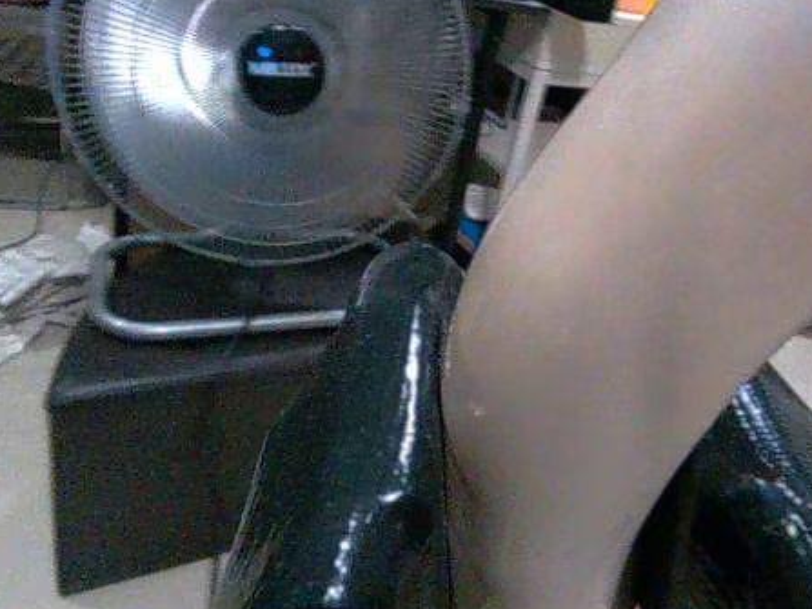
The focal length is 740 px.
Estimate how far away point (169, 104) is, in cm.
77.5
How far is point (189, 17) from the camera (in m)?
0.768
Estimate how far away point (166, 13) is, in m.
0.761
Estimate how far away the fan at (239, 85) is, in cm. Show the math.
Physical span ≈ 44.3 cm
Edges: (63, 117), (467, 46)
Apparent span = √((467 - 63)² + (117 - 46)²) = 410 px
Distance = focal length × physical span / apparent span = 740 × 44.3 / 410 = 80.0 cm
